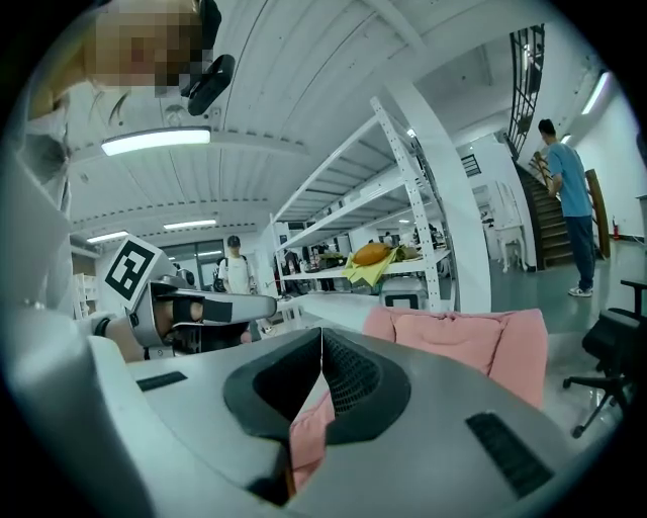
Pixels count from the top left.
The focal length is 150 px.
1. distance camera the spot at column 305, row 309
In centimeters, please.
Close to 165.9 cm.
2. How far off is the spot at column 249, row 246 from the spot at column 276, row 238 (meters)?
Looks like 2.940 m.
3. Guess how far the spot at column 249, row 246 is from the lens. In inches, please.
Its depth is about 181.6 in.
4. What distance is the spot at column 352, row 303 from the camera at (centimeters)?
About 154.5 cm from the camera.
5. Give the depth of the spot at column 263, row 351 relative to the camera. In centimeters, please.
Roughly 7.0 cm from the viewpoint.
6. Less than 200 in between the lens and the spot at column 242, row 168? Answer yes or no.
Yes.
